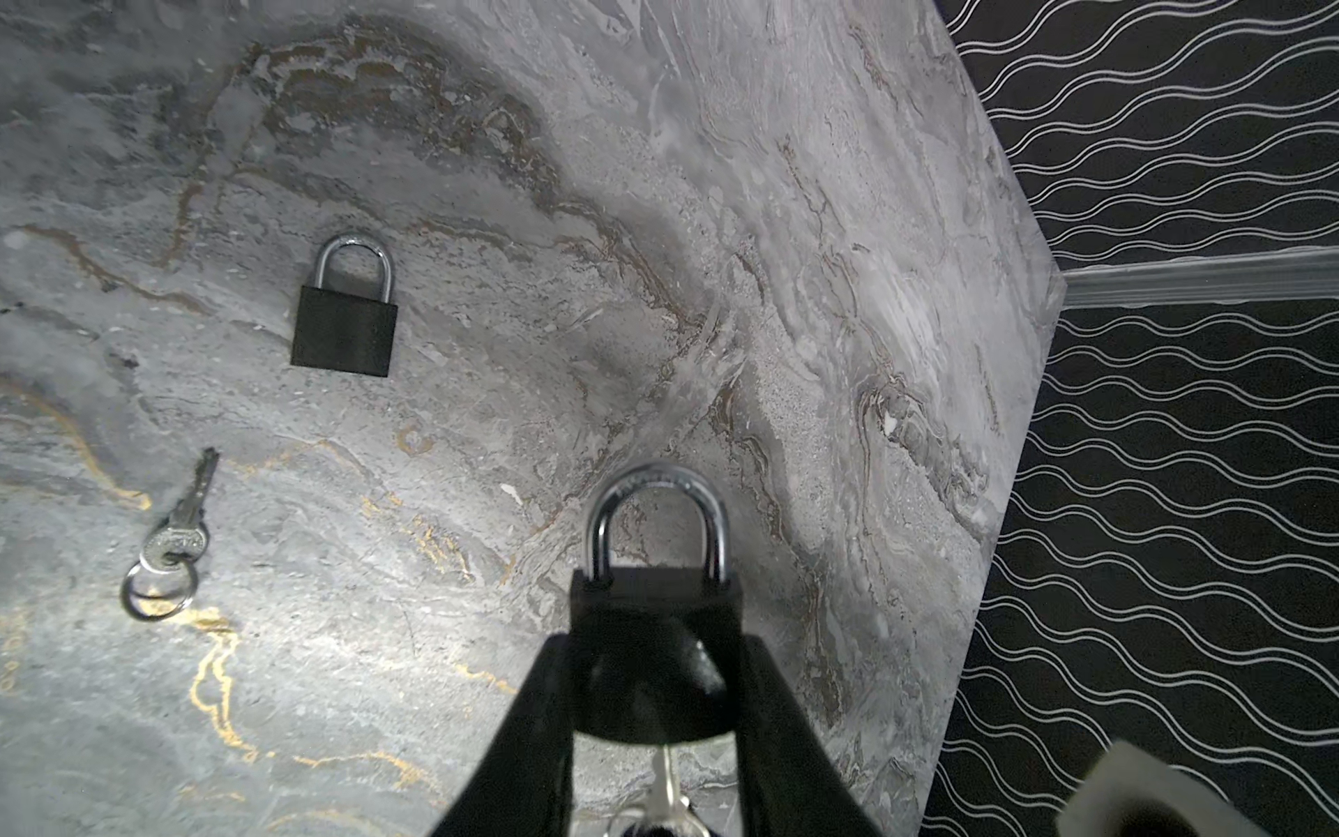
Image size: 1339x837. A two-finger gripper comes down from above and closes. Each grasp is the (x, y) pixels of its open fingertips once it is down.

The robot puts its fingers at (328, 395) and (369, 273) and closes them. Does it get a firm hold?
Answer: Yes

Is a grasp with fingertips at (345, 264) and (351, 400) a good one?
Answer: Yes

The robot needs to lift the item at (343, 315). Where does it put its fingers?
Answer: [[259, 317], [421, 347]]

